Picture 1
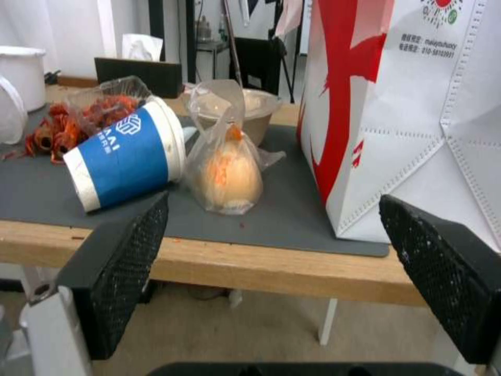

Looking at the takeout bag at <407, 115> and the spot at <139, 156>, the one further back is the spot at <139, 156>.
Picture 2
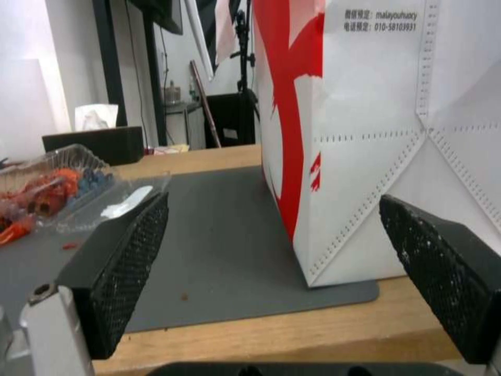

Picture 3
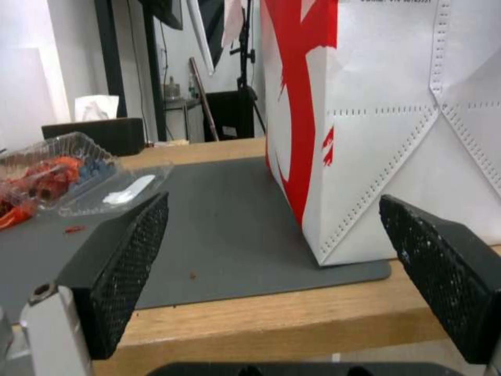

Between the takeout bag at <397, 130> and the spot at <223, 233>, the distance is 19 cm.
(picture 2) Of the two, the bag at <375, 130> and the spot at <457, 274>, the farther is the bag at <375, 130>.
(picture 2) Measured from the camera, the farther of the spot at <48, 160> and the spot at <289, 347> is the spot at <48, 160>.
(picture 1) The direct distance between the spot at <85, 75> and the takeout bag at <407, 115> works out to 95 cm.
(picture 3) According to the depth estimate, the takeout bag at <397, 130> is 20 cm from the camera.
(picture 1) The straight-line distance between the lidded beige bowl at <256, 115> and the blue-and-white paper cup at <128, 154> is 20 cm.
